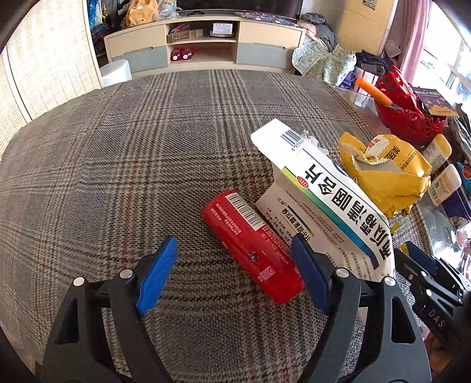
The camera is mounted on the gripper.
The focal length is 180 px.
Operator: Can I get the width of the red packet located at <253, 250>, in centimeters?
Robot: approx. 3.3 cm
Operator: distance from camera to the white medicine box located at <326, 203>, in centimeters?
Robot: approx. 10.6 cm
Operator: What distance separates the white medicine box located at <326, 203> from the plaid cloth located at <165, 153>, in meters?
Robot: approx. 0.163 m
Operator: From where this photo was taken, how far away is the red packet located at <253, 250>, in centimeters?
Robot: approx. 11.5 cm
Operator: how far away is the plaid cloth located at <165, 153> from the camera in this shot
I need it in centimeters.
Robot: approx. 18.4 cm
